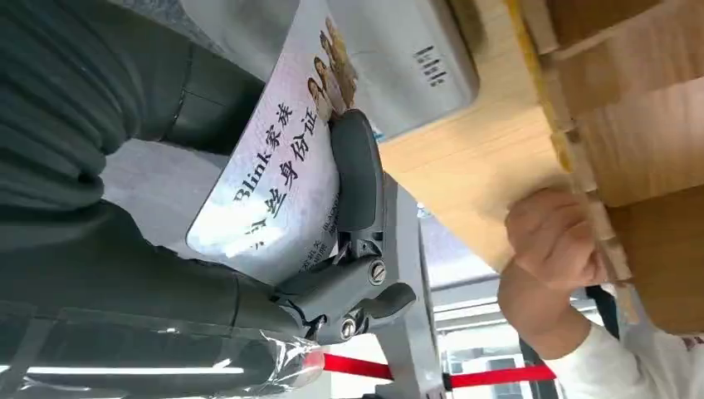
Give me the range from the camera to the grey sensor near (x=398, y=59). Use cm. 15.5 cm
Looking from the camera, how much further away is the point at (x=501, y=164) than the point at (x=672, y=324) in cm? 13.2 cm
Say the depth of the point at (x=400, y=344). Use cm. 115.1 cm
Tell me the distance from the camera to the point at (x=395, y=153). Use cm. 26.5 cm
